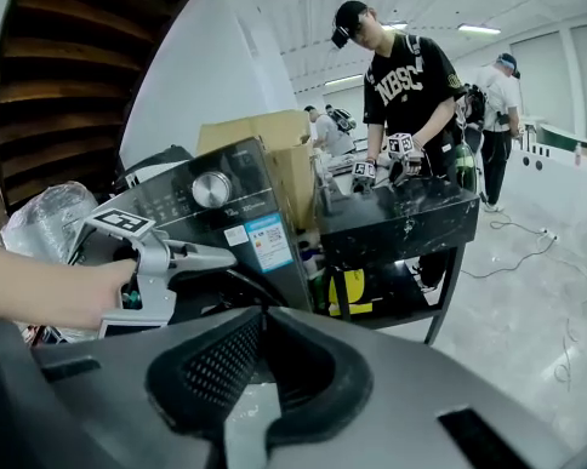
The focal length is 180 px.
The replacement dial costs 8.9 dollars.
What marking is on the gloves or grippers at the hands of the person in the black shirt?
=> Black and white square markers
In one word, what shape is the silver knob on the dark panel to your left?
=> Round
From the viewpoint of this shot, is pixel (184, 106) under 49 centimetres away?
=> no
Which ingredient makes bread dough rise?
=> Yeast
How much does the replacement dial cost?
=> The replacement dial costs 8.9 dollars.
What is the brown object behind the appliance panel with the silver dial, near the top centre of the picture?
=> It is an open cardboard box.
